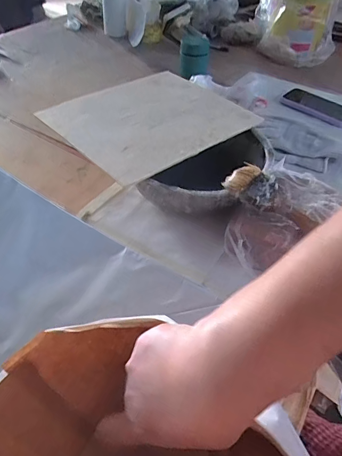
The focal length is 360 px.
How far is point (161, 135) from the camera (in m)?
0.565
